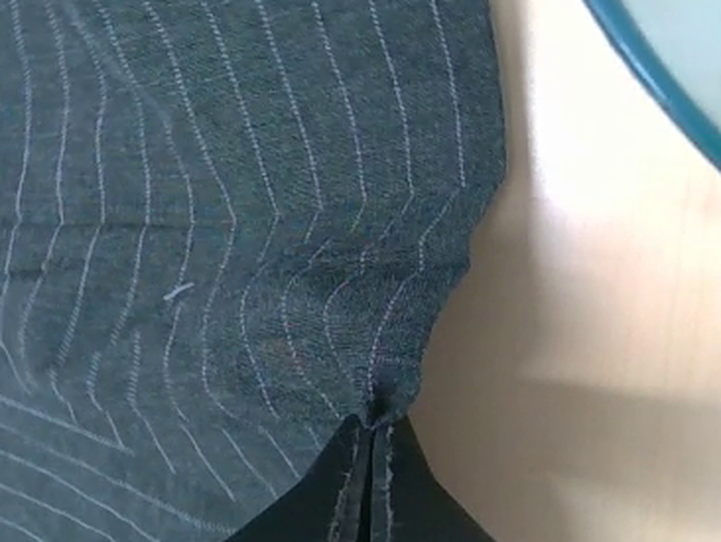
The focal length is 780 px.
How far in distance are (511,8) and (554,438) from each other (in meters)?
0.088

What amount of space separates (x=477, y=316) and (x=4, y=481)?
160 millimetres

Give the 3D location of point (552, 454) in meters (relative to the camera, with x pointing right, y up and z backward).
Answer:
(0.041, -0.039, -0.162)

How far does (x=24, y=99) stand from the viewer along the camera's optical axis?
21.1cm

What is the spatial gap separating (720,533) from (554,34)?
10.4 centimetres

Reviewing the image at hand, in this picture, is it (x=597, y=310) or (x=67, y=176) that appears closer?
(x=597, y=310)

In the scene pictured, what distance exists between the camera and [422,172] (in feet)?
0.522

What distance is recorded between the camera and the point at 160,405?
0.662 ft

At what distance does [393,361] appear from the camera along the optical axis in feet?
0.530

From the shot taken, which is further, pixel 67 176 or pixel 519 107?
pixel 67 176

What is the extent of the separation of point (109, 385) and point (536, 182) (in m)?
0.125

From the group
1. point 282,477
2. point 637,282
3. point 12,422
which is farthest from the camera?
point 12,422

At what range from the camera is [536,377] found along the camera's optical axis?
161 millimetres

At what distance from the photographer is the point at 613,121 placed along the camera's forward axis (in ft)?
0.487

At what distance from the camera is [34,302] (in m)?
0.215

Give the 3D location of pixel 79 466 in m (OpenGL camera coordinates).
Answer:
(-0.079, -0.055, -0.221)

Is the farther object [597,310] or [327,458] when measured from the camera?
[597,310]

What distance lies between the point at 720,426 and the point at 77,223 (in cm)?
16.1

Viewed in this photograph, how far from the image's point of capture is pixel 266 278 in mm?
178

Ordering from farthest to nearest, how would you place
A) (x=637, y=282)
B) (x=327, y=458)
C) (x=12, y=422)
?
(x=12, y=422)
(x=637, y=282)
(x=327, y=458)

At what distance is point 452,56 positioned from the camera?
0.508 feet

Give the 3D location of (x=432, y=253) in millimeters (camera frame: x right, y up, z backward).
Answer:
(15, 3, -160)
